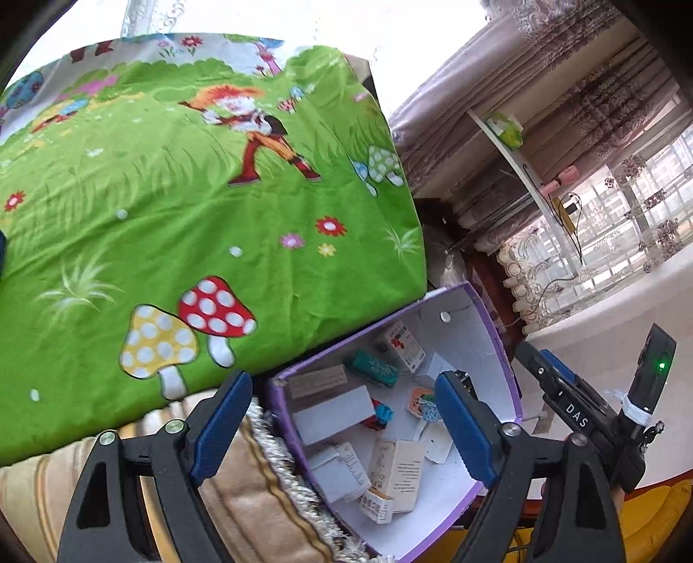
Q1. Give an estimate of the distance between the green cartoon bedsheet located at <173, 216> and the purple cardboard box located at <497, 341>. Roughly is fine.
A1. ~43 centimetres

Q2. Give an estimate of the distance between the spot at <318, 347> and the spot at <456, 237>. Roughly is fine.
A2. ~155 centimetres

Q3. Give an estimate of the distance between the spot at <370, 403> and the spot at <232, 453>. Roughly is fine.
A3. ~17 centimetres

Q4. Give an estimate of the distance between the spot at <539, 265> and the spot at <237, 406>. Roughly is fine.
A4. ~169 centimetres

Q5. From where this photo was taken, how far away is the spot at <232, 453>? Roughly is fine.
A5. ~13 centimetres

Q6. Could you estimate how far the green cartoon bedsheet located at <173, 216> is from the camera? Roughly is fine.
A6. ~20 centimetres

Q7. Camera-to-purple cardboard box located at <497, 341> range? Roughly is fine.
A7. ~34 centimetres

